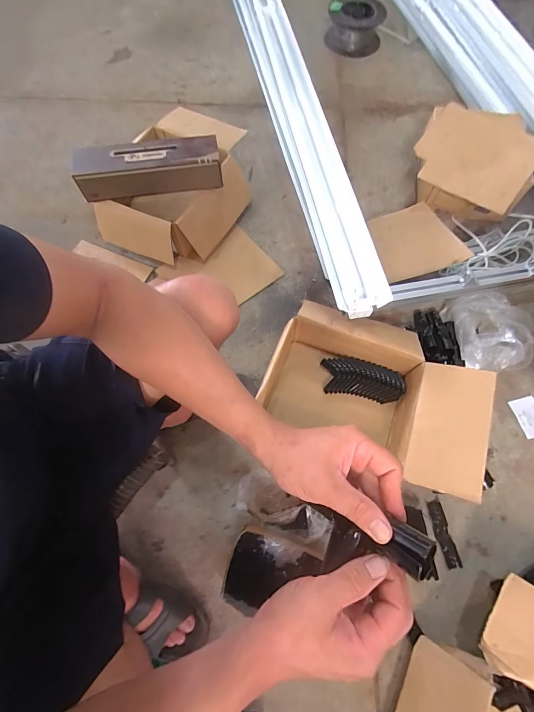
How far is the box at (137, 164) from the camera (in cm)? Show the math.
Edge pixels: (71, 176), (220, 159)
True size ~ 41.6 cm
Size in the image = sqrt((220 - 71)**2 + (176 - 159)**2) = 150 px
Focal length ~ 320 px
Distance = focal length * true size / size in the image = 320 * 41.6 / 150 = 88.7 cm
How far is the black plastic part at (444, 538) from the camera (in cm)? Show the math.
Edge pixels: (431, 500), (455, 569)
True size ~ 15.6 cm
Size in the image = sqrt((455 - 431)**2 + (569 - 500)**2) = 73 px
Distance = focal length * true size / size in the image = 320 * 15.6 / 73 = 68.4 cm
